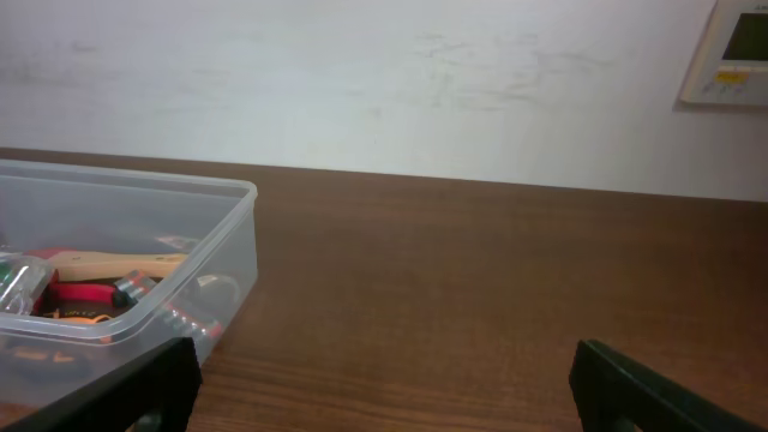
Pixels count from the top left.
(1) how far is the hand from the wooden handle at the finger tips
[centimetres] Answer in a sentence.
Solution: It's 39.2 cm.
